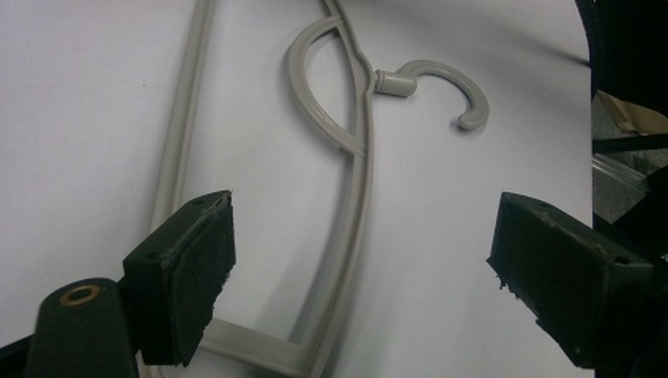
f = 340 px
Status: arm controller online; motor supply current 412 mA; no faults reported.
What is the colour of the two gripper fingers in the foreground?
Black.
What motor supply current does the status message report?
412 mA.
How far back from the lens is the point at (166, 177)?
15.8 cm
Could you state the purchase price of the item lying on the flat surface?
The price of the item cannot be determined from the photo.
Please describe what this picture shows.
A plastic clothes hanger with a curved hook lies on a pale, flat surface, with two dark gripper fingers in the foreground.
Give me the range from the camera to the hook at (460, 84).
24.5 cm
